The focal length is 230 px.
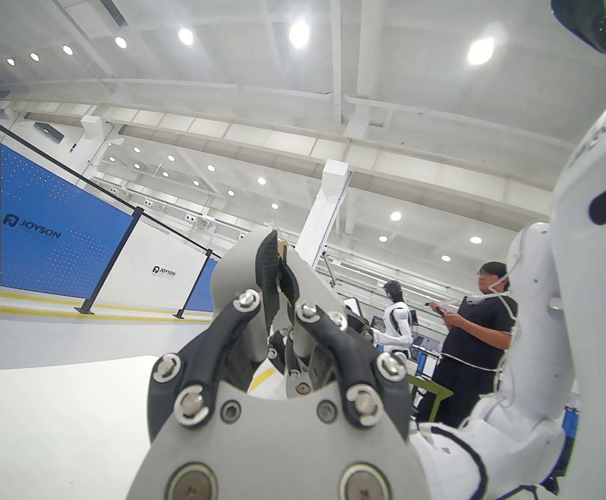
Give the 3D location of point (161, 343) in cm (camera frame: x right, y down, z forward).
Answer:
(-127.7, 92.4, 226.2)

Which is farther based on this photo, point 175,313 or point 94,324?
point 175,313

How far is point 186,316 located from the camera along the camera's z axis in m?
3.58

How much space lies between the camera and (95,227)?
1.98 metres

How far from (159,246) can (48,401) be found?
2667 mm

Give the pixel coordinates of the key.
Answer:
(281, 246)

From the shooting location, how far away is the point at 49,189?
5.155 ft

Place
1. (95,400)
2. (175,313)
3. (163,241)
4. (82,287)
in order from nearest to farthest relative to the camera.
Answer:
(95,400) < (82,287) < (163,241) < (175,313)

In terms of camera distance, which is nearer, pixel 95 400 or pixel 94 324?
pixel 95 400

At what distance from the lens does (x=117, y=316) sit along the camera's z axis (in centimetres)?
232.6

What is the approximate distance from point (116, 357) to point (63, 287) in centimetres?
86.9

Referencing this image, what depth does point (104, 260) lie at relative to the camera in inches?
84.55

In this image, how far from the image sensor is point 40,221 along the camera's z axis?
1.58 m

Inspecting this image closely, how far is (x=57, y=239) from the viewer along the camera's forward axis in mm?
1722

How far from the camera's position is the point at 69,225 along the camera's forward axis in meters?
1.78

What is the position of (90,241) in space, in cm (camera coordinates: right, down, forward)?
(-177.7, -10.4, 197.1)

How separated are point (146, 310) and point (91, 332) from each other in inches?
44.57

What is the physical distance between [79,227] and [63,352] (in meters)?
1.05
